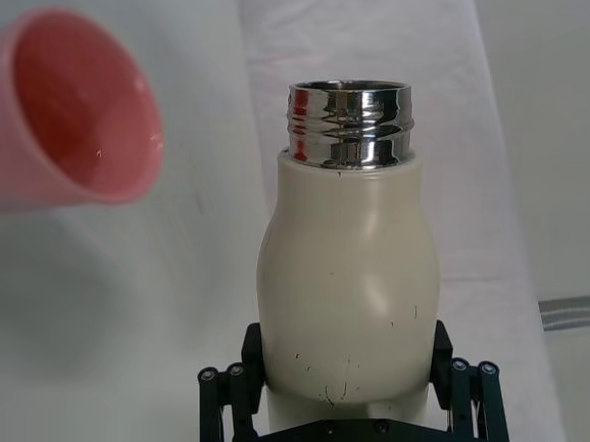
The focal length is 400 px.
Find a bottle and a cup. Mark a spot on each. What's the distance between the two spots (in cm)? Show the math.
Bottle: pixel (348, 279), depth: about 12.9 cm
Cup: pixel (83, 141), depth: about 17.4 cm
Offset in the image plane: about 12.5 cm
Depth offset = 17.4 - 12.9 = 4.5 cm
Total distance = sqrt(offset in the image plane^2 + depth offset^2) = sqrt(12.5^2 + 4.5^2) = 13.3 cm
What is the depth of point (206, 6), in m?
0.44
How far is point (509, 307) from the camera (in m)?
0.50
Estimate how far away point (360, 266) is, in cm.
12.8
